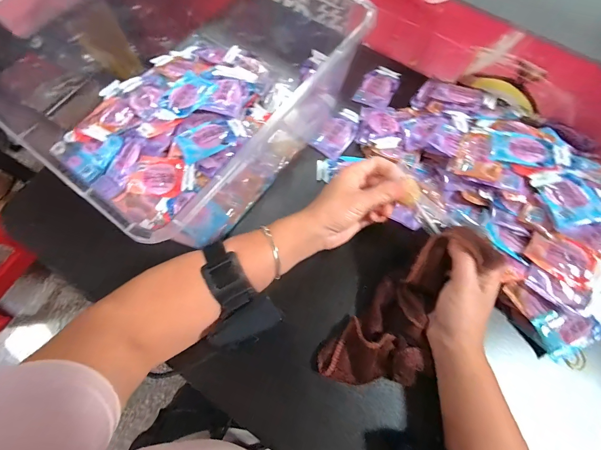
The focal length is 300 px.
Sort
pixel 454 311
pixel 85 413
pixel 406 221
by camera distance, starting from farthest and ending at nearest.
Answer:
pixel 406 221, pixel 454 311, pixel 85 413

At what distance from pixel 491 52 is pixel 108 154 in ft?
1.594

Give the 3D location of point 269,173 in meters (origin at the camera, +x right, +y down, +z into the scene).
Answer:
(-0.038, -0.062, 0.364)

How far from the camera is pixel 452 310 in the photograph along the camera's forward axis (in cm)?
27.1

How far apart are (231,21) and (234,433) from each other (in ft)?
1.954

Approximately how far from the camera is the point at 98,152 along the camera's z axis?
0.376m

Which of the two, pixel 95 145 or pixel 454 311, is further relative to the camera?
pixel 95 145

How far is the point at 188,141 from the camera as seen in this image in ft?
1.156

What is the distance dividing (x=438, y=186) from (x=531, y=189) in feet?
0.303

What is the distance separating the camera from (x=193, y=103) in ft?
1.218

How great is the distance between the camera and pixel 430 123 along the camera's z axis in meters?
0.389

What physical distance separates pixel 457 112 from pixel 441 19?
123 mm

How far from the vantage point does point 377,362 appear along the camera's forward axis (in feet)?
0.987

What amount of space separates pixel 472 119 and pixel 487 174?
0.092 m

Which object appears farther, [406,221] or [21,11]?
[21,11]

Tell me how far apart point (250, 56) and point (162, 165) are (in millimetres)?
199

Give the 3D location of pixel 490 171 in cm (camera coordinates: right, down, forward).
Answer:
(21.6, -6.1, 34.4)

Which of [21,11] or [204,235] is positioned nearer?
[204,235]

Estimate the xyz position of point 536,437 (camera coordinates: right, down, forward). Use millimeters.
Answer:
(341, 308, 438)

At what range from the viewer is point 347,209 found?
30.3 cm

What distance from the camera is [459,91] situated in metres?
0.409

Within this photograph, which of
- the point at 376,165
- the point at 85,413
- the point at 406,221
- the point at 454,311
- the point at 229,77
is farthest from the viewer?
the point at 229,77

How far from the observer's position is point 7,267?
0.929 meters
